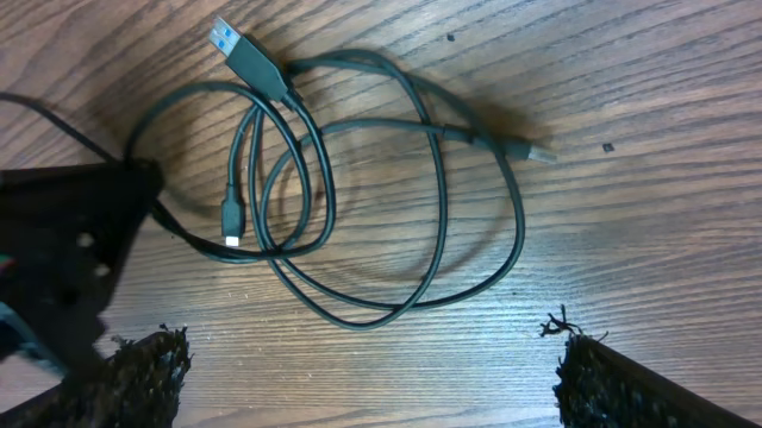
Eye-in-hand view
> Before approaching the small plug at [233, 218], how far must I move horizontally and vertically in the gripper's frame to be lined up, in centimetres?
8.4 cm to the left / 2.5 cm down
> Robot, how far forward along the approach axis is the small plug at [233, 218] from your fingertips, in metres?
0.130 m
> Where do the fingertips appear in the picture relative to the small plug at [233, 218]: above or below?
below
